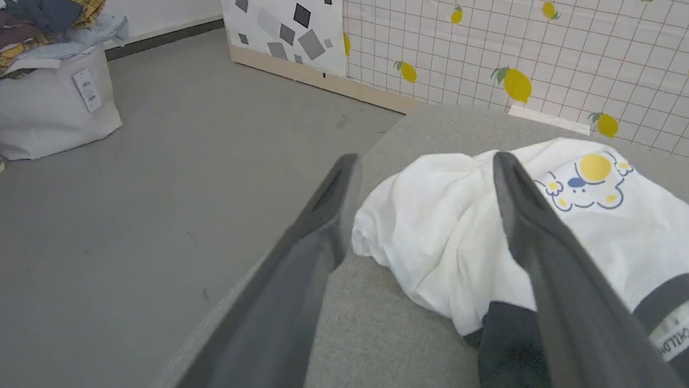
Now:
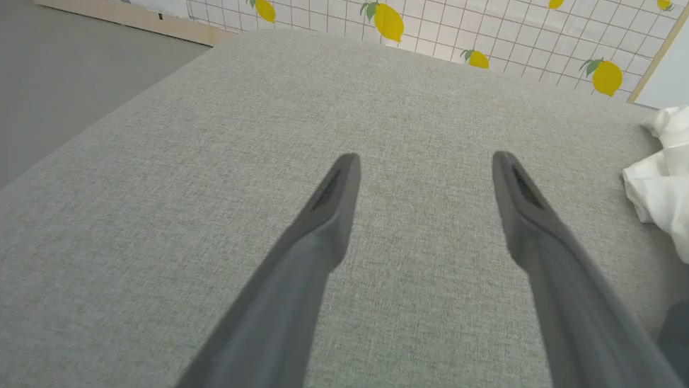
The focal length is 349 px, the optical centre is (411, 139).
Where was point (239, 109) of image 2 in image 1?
hidden
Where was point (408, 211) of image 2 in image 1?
hidden
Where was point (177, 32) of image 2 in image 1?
[335, 88]
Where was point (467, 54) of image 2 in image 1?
[595, 116]
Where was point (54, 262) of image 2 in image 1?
[353, 280]
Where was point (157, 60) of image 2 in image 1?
[319, 110]
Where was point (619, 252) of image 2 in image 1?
out of view
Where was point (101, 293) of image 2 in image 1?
[387, 306]
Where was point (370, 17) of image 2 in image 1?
[500, 80]
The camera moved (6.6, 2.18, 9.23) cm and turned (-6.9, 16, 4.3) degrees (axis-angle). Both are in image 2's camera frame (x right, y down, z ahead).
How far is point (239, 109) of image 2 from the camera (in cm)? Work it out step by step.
Match in image 1: hidden, so can't triangulate
Estimated depth ≈ 28.2 cm
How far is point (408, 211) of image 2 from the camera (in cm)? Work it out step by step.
Match in image 1: hidden, so can't triangulate
Estimated depth ≈ 22.3 cm
